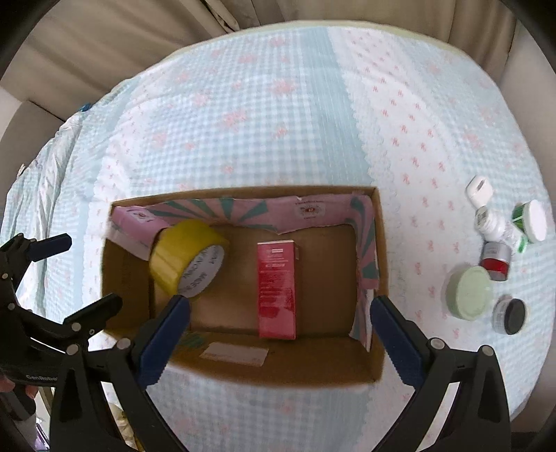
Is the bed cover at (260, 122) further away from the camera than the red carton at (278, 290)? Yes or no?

yes

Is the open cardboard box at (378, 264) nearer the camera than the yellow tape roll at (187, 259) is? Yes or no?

yes

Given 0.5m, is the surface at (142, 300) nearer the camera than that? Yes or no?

yes

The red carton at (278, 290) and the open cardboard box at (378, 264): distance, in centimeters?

10.5cm

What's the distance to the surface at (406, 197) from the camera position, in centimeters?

23.9cm

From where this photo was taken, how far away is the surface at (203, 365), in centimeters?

15.5cm

